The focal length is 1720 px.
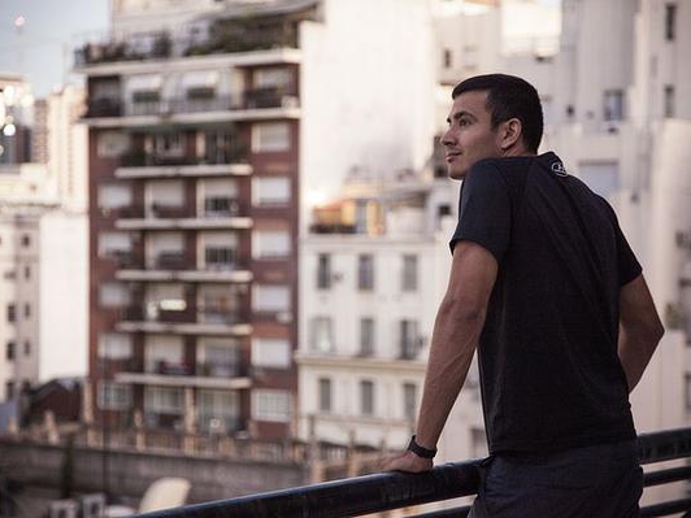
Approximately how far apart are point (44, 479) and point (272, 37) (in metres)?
9.70

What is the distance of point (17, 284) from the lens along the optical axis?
4048 cm

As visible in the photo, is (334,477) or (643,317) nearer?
(643,317)

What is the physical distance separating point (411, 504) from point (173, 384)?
108ft

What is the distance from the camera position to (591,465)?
7.57ft

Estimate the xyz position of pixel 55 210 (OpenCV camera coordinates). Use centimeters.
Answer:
(-705, -117, 4192)

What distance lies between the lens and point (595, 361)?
2326mm

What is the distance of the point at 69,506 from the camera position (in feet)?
99.8

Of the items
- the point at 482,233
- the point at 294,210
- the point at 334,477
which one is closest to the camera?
the point at 482,233

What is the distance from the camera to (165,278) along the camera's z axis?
3618 centimetres

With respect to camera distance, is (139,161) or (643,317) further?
(139,161)

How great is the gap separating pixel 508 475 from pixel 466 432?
73.7ft

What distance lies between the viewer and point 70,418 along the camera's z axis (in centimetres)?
3826

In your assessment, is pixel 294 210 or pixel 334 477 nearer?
pixel 334 477

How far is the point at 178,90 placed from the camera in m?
35.4

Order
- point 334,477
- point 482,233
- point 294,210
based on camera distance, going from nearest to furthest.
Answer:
point 482,233, point 334,477, point 294,210

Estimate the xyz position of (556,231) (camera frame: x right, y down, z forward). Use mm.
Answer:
(282, -36, 2301)

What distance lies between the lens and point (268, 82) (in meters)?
34.5

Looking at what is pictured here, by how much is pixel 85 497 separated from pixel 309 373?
4738 mm

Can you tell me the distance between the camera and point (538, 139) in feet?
8.00

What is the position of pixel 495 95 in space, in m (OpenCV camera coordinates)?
(0.21, -0.23, 2.41)

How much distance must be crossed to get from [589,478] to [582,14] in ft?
86.4

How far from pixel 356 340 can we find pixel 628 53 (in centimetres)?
766
